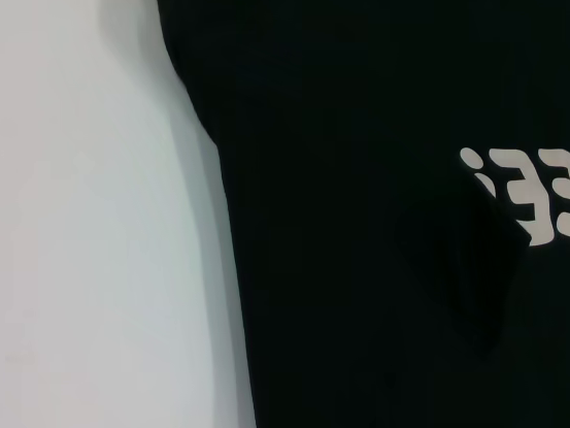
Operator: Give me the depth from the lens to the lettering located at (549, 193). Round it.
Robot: Maybe 33 cm.
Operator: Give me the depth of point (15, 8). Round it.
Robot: Maybe 22 cm.
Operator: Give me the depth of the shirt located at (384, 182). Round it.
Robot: Maybe 28 cm.
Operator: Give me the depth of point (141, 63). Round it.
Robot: Maybe 24 cm.
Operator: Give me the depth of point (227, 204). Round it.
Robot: Maybe 24 cm.
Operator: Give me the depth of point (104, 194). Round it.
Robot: Maybe 21 cm.
